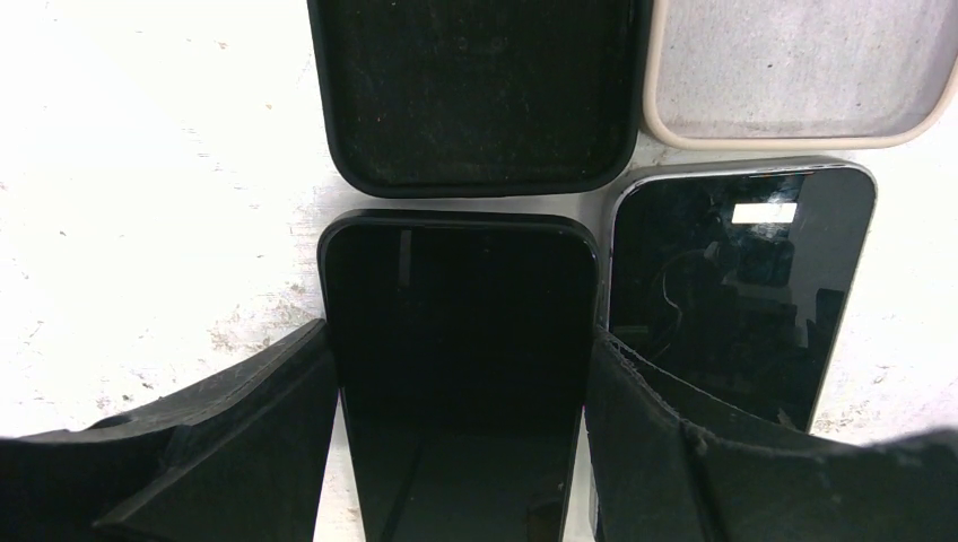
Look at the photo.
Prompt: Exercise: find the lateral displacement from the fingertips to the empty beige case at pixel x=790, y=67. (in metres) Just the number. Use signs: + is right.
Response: +0.083

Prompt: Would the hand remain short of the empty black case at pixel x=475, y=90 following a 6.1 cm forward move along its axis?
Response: no

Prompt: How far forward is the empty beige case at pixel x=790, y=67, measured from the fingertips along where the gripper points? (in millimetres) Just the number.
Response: 36

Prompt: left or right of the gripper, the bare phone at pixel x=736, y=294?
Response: right

